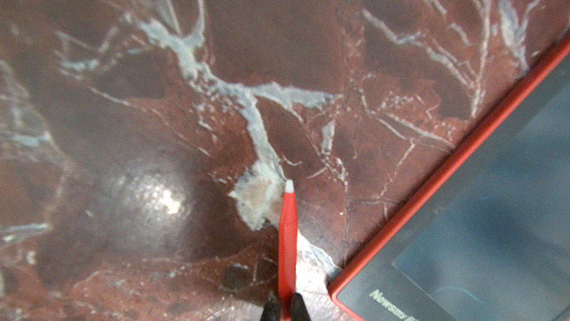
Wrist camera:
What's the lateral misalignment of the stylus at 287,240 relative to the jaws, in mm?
1 to the right
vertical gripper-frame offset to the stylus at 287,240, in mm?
30 up
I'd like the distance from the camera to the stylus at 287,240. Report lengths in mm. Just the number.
83
